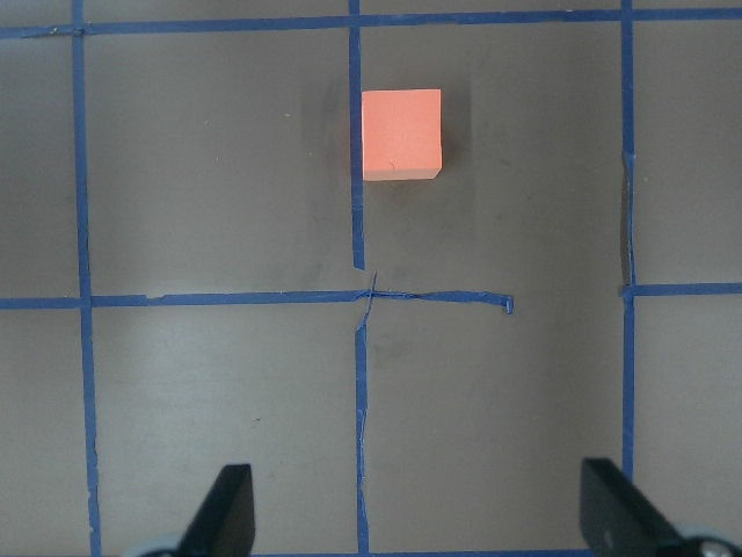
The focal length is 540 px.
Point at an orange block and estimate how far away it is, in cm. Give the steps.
Location: (402, 132)
Endpoints: (402, 89), (402, 179)
Size in the image = 179 - 89 = 90 px
True size: about 6.8 cm
Distance = focal length * true size / size in the image = 540 * 6.8 / 90 = 40.8 cm
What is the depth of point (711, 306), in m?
0.475
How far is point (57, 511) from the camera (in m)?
0.489
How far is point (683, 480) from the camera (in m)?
0.483
